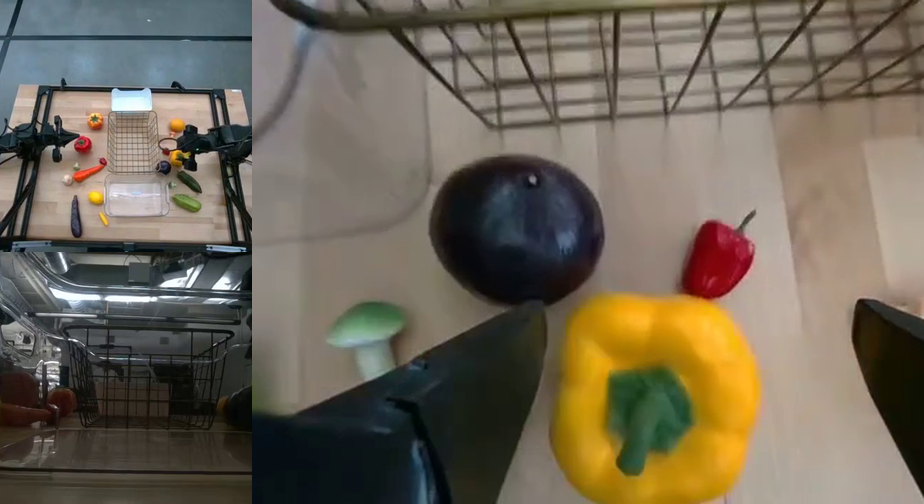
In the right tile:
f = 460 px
What lateral and vertical jog brings the TCP onto the line toward the pepper at pixel 654,393 (mm)?
left: 11 mm, then down: 34 mm
what's the in-plane offset to the round purple eggplant at pixel 516,229 from the tool tip's line
(in mm)
left: 61 mm, then up: 5 mm
Does reaching the small red chili at pixel 718,257 mean moving the hand left or right?
right
Advance the TCP 110 mm along its approach direction: would it remain short of the round purple eggplant at pixel 516,229?
no
Say the depth of the small red chili at pixel 718,257. (in mm)
201 mm
Give the along-axis distance from the fingertip plane to the pepper at pixel 654,393. (in mm)
22 mm
